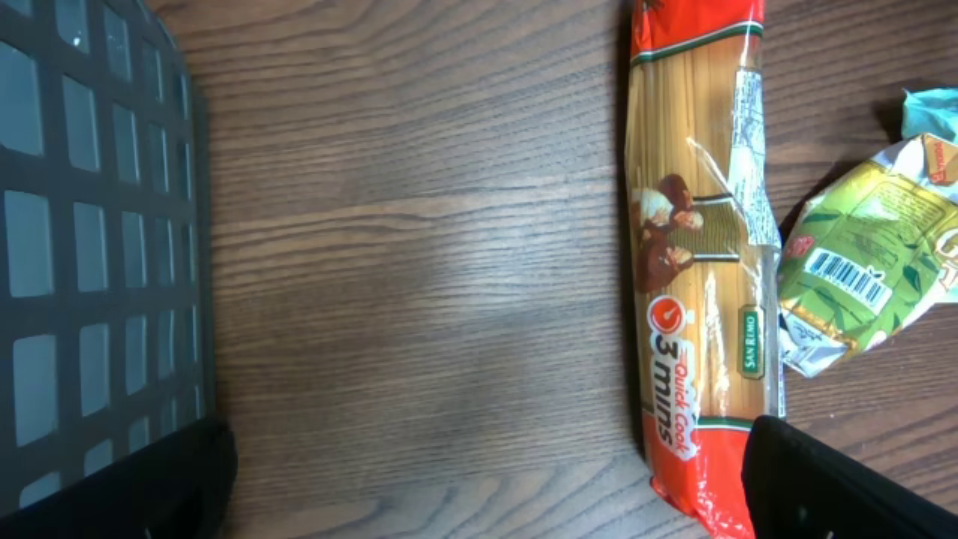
To bring the tool in line with the green snack packet near column 870, row 256, nudge it right.
The lateral move that lines the hand up with the pasta packet near column 707, row 244 is 10 centimetres right.
The along-axis distance from the fingertips to the pasta packet near column 707, row 244 works out to 13 centimetres.
The fingertips would come level with the green snack packet near column 870, row 256 after a forward move of 15 centimetres.
